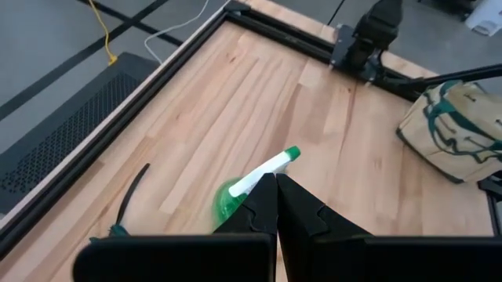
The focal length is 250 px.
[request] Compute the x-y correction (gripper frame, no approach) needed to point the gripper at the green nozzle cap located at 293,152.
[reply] The gripper should go 1.4 in right and 2.2 in down.
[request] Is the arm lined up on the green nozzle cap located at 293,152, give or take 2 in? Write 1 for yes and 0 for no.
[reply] 0
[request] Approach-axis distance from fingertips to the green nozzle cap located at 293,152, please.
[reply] Around 7.1 in forward.
